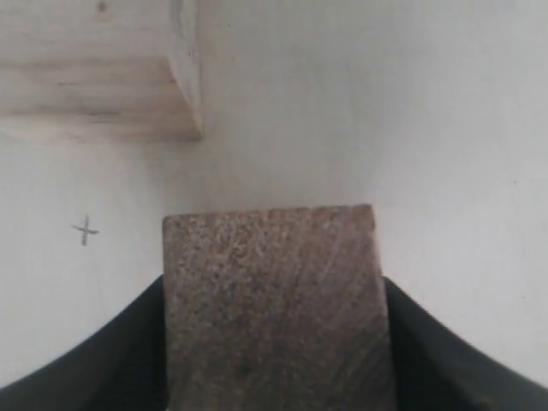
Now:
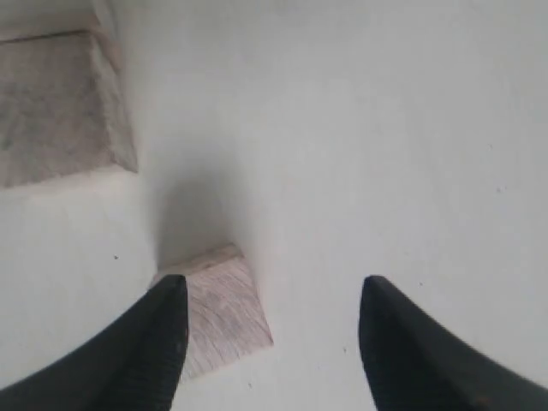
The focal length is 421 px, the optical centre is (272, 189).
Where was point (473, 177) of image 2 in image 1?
out of view
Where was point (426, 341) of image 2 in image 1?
on the gripper
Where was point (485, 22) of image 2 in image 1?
out of view
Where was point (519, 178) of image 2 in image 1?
out of view
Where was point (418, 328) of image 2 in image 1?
on the gripper
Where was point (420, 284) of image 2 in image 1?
out of view
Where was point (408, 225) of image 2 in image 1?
out of view
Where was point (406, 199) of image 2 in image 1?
out of view
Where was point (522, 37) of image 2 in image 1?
out of view
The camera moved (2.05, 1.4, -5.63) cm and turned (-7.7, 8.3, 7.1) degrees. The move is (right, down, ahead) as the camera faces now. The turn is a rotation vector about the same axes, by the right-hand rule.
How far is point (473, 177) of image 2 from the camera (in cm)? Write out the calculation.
Same point in image 1: out of view, so can't triangulate
Depth by eye ≈ 22.4 cm
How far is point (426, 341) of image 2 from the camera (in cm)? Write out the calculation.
Same point in image 1: it moves with the camera, so can't triangulate
Depth by eye ≈ 8.3 cm
